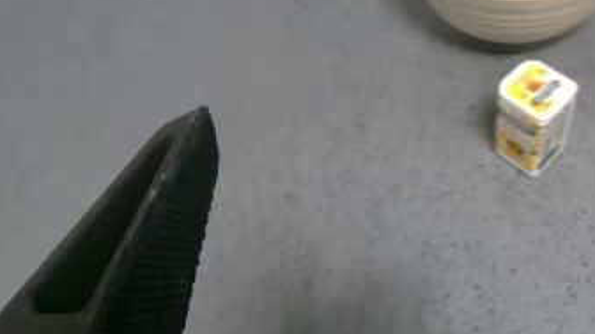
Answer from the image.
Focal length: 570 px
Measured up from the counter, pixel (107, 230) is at 32.2 centimeters.
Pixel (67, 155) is 0.0 centimeters above the counter.
